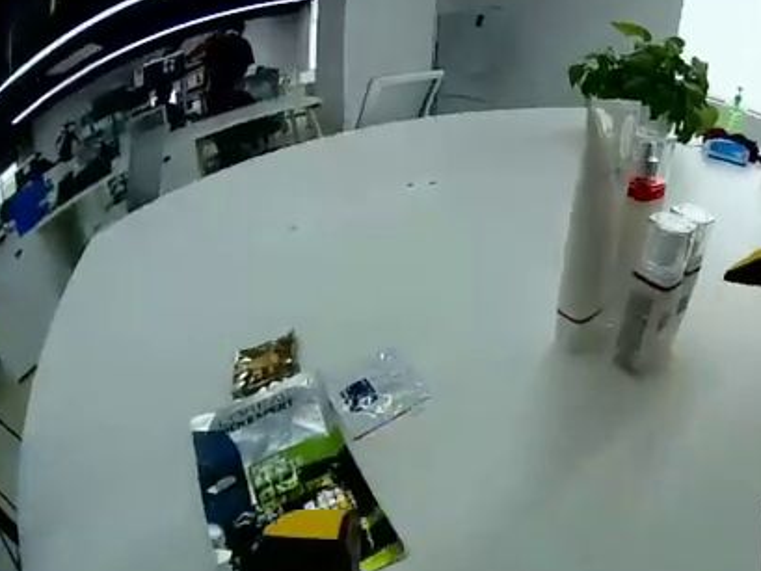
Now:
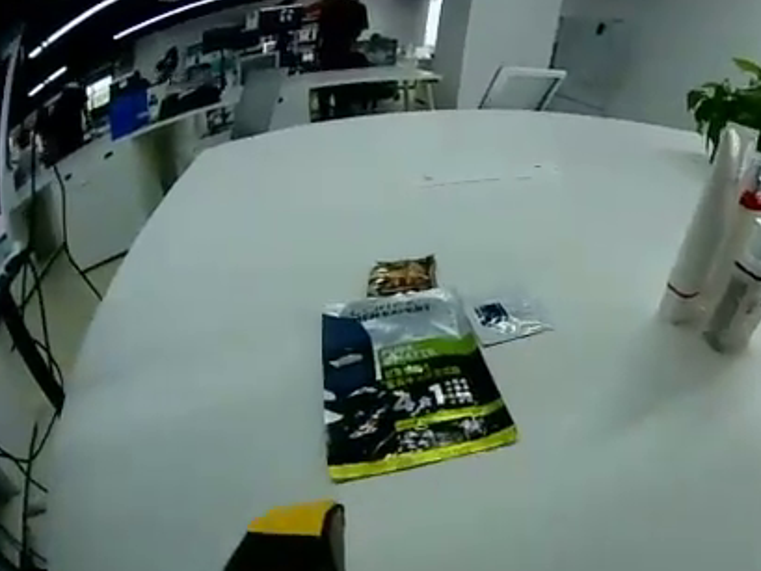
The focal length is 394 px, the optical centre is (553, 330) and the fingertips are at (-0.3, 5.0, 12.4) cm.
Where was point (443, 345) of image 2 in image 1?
[311, 448]
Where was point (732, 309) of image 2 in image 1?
[639, 328]
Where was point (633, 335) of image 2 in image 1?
[529, 379]
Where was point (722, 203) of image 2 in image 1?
[605, 203]
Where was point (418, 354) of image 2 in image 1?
[288, 466]
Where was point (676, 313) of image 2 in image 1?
[575, 340]
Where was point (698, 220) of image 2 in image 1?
[577, 226]
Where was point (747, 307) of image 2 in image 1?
[657, 323]
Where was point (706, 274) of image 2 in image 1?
[600, 289]
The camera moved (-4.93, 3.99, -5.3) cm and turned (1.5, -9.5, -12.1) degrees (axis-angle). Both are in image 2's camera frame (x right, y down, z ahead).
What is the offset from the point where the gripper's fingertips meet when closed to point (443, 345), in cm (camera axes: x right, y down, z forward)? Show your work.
In image 1: (311, 448)
Lens distortion: too large to triangulate
Estimated depth ≈ 28.4 cm
Right of the camera ≈ -8.2 cm
Down from the camera ≈ 1.1 cm
From the fingertips = (right, down, depth) - fingertips = (-8.2, 1.1, 28.4) - (-0.3, 5.0, 12.4) = (-7.9, -3.9, 16.0) cm
Between the fingers? no
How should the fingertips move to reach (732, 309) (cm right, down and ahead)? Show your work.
In image 1: (639, 328)
Lens distortion: small
Without the rotation = (639, 328) rotated by (-1.5, 9.5, 12.1) degrees = (708, 365)
Disparity in y = 365 - 309 = 56 px
Pixels from centre = 365 - 330 = 35 px
Depth = (focal length · move down - pixels from centre · move ahead) / disparity = (394 · 3.99 - 35 · (-5.3)) / 56 = (1572.06 - (-185.5)) / 56 = 1757.56 / 56 = 31.4 cm
Right of the camera ≈ 15.3 cm
Down from the camera ≈ -1.8 cm
From the fingertips = (right, down, depth) - fingertips = (15.3, -1.8, 31.4) - (-0.3, 5.0, 12.4) = (15.6, -6.8, 19.0) cm
Between the fingers? no
